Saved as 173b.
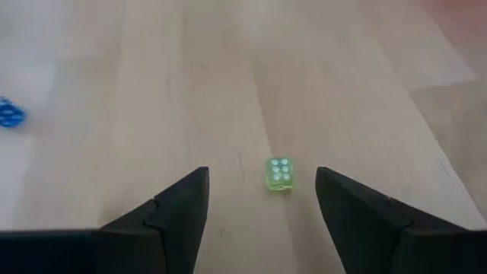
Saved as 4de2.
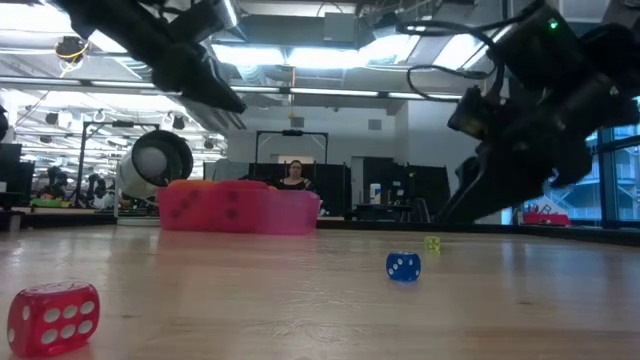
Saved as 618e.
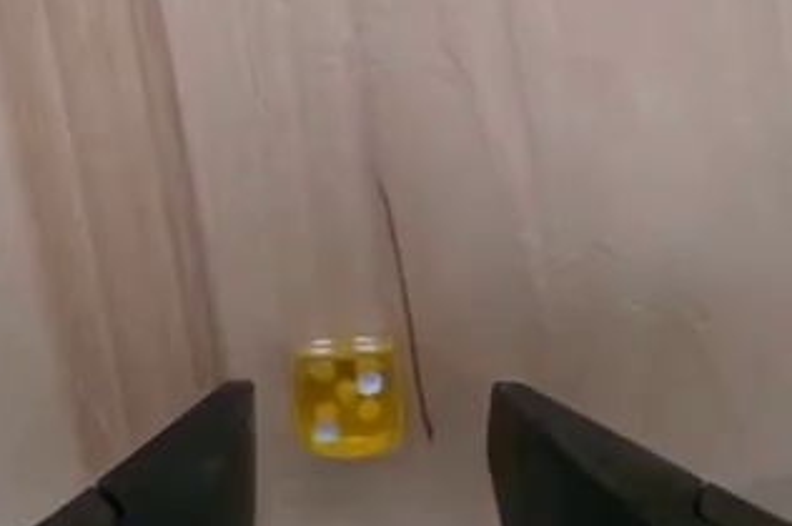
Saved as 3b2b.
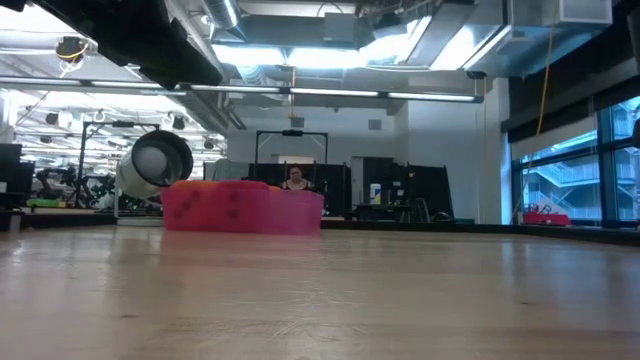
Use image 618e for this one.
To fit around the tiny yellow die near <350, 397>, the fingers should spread 0.6 inches.
